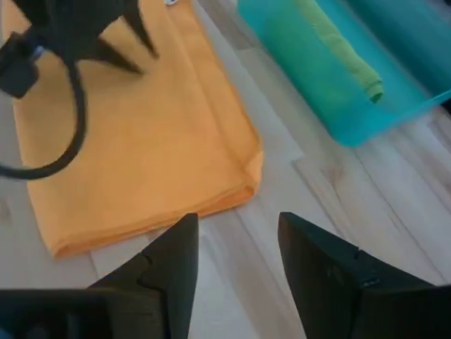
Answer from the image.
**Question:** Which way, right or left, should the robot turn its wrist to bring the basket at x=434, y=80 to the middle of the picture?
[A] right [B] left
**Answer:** [A] right

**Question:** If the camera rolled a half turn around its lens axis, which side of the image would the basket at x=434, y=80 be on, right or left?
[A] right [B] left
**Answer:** [B] left

